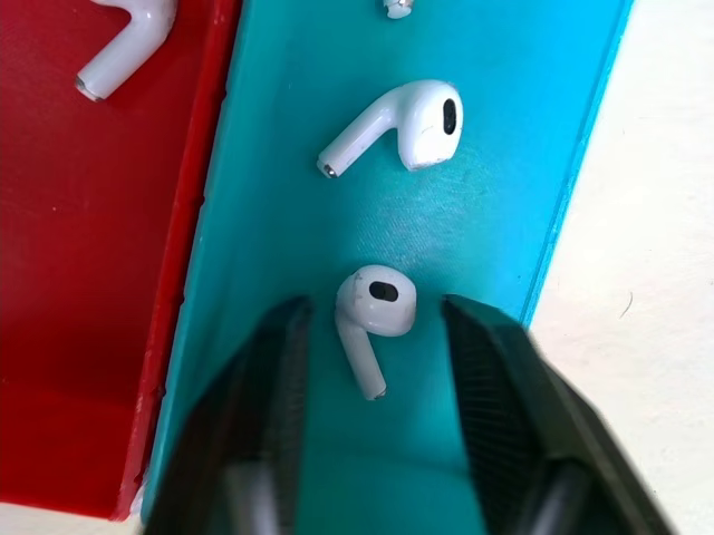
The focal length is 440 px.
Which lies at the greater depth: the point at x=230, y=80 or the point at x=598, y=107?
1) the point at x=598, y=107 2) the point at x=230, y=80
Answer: 1
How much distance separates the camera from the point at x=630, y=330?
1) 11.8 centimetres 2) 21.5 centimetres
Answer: 1
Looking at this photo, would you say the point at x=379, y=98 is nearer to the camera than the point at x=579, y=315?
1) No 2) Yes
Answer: 2
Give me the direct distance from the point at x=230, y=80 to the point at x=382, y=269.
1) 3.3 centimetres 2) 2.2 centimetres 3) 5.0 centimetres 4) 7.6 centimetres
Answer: 3
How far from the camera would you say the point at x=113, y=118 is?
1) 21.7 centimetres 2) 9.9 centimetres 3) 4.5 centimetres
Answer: 2
